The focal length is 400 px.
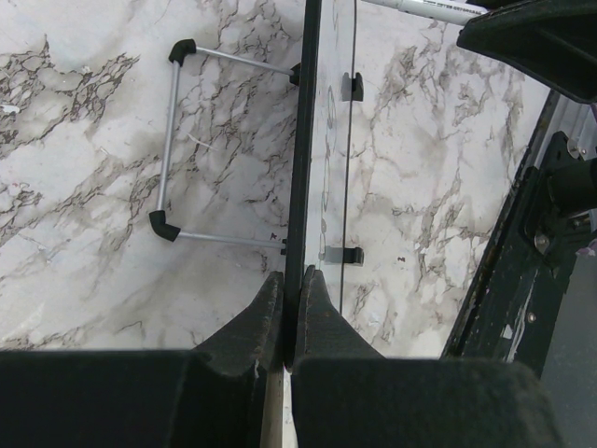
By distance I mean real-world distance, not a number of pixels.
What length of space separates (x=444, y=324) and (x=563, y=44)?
28.3 cm

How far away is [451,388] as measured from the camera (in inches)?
1.24

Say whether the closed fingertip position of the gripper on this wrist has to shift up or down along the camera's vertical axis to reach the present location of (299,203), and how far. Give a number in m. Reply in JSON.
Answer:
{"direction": "up", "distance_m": 0.027}

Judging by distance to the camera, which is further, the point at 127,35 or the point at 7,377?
the point at 127,35

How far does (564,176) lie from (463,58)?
0.653ft

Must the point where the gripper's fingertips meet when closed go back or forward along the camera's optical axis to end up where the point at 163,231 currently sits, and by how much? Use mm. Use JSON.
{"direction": "forward", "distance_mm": 136}

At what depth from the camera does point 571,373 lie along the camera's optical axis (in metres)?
0.486

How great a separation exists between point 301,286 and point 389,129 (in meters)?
0.325

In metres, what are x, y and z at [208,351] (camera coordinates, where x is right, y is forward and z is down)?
(-0.017, 0.075, 0.024)

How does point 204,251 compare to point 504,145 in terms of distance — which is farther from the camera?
point 504,145

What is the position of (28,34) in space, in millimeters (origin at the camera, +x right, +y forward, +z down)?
(-177, 270, -125)

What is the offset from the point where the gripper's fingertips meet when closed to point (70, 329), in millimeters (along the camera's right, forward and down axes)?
(-140, 103, 44)

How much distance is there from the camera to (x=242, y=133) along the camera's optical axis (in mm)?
330

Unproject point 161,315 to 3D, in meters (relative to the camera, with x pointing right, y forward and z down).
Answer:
(-0.093, 0.279, 0.062)

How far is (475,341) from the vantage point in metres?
0.417

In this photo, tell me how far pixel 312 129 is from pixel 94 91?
216 mm

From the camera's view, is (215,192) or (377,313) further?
(377,313)

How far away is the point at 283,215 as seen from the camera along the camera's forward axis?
0.336 meters

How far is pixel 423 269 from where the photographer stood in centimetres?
40.2

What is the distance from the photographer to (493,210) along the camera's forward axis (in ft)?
1.551

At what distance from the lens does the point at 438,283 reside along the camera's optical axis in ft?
1.343

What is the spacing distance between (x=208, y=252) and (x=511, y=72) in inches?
19.39

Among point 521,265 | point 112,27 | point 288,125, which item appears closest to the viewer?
point 112,27

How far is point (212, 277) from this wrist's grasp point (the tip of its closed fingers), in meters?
0.164

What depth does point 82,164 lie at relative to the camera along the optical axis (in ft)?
0.891

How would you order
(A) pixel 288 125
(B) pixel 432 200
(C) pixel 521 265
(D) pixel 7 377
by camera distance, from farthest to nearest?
(C) pixel 521 265, (B) pixel 432 200, (A) pixel 288 125, (D) pixel 7 377

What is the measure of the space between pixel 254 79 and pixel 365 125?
0.394 feet
